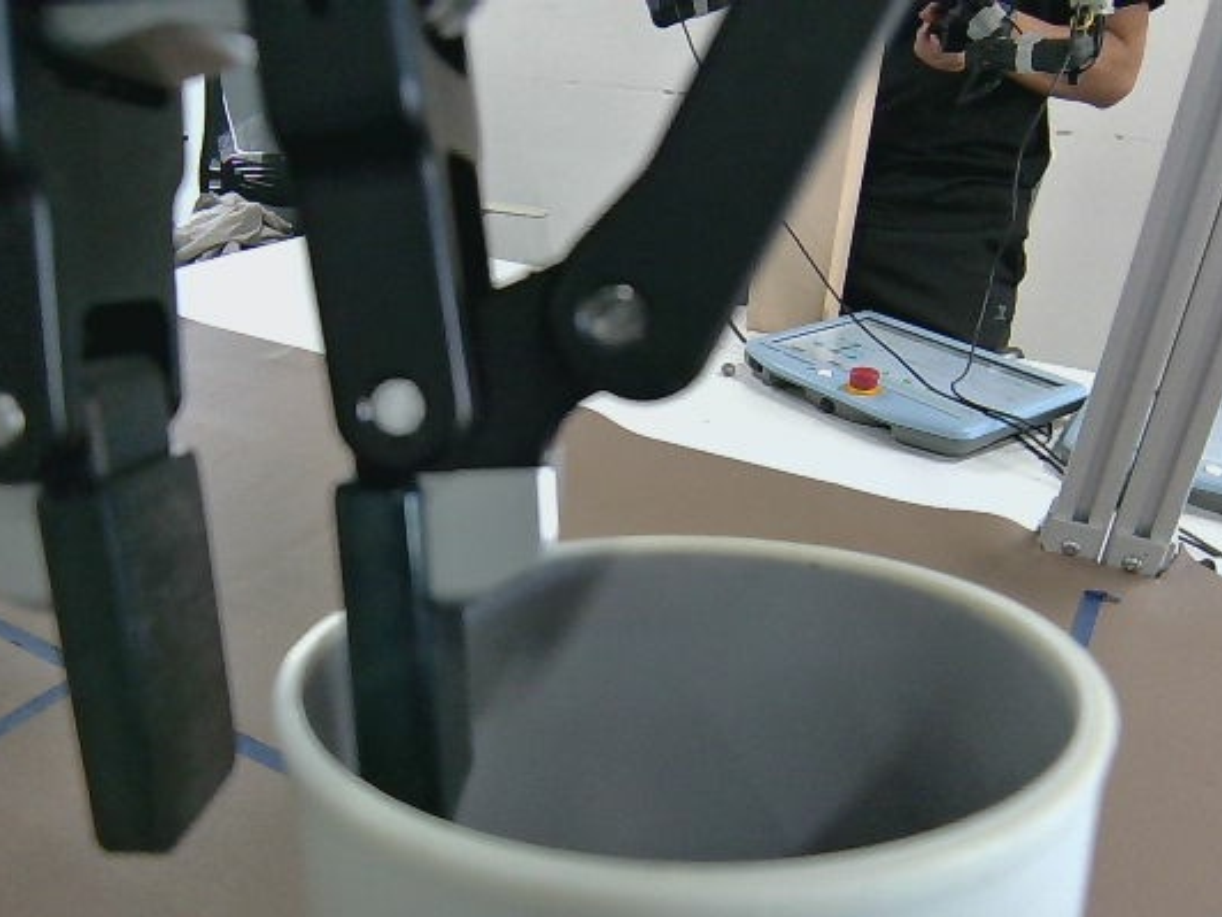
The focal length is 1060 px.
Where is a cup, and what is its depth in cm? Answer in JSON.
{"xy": [777, 908], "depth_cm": 8.5}
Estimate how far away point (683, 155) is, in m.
0.10
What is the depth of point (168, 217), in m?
0.13
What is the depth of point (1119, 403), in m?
0.56
